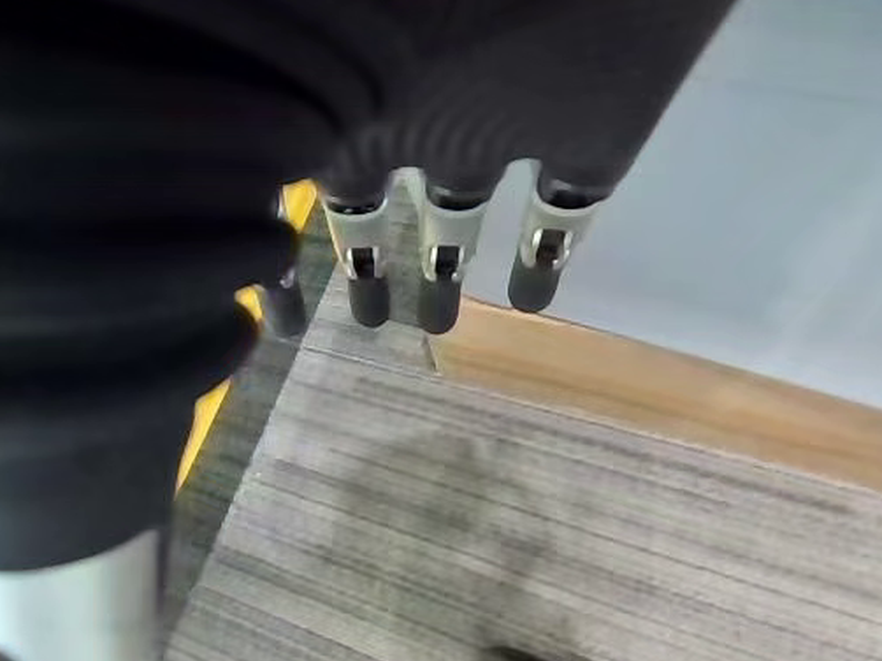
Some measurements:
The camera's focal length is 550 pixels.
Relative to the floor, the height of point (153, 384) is 22.3 inches.
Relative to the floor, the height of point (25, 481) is 22.3 inches.
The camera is 24.4 inches above the floor.
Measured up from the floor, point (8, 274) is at 23.0 inches.
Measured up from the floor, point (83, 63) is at 23.4 inches.
